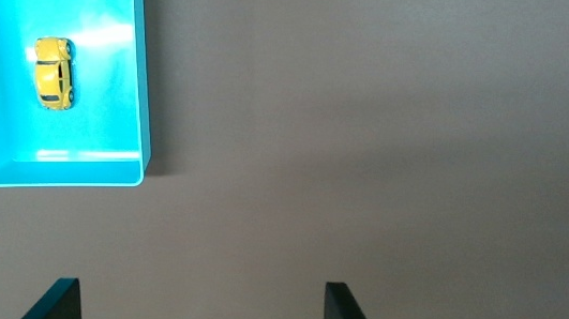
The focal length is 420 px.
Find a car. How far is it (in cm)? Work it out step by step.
Location: (53, 50)
Edge pixels: (54, 38), (54, 109)
Apparent size = 109 − 38 = 71 px
True size ≈ 10.2 cm
Distance = focal length × true size / apparent size = 420 × 10.2 / 71 = 60.3 cm
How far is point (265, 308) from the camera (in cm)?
69.6
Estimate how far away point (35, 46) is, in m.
0.591
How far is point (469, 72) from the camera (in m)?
0.613
